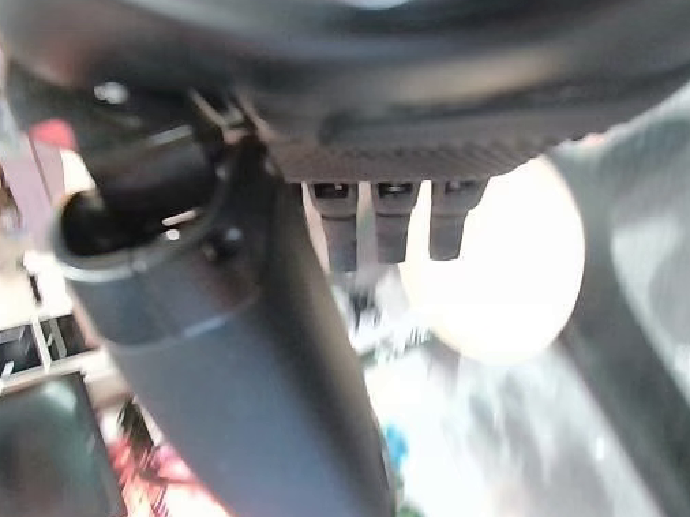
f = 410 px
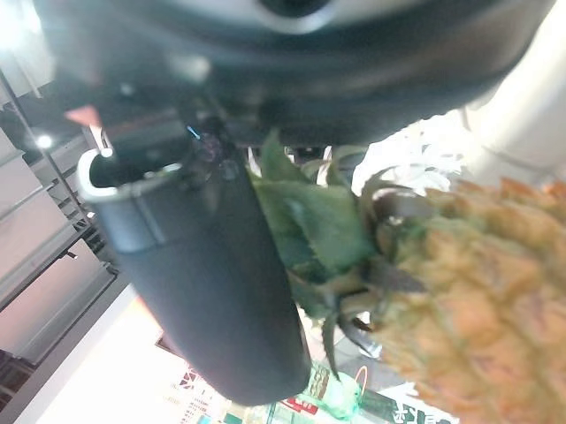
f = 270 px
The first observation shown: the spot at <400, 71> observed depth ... 2.1 inches.
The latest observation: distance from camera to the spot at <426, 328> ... 3.4 inches.
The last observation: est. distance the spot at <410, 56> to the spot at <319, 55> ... 0.9 inches.
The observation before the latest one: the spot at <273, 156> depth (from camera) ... 2.7 inches.
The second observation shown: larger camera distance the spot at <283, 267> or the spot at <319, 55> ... The spot at <283, 267>.
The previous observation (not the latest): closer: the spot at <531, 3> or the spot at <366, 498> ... The spot at <531, 3>.
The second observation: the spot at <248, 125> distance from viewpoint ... 2.9 inches.
